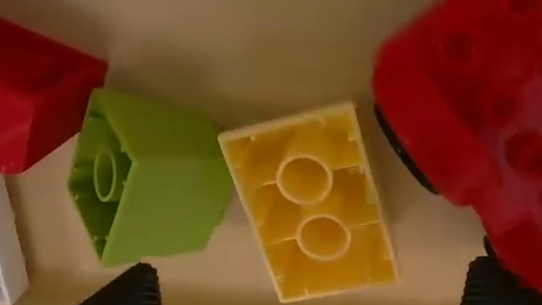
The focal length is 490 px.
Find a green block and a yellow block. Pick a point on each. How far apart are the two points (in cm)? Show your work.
Green block: at (148, 184), depth ~ 11.2 cm
Yellow block: at (298, 168), depth ~ 11.9 cm
Offset in the image plane ~ 3.5 cm
Depth offset = 11.9 - 11.2 = 0.7 cm
Straight-line distance = sqrt(offset in the image plane**2 + depth offset**2) = sqrt(3.5**2 + 0.7**2) = 3.6 cm
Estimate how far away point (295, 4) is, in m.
0.125
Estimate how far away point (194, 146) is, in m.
0.124
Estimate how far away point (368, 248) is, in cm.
12.5
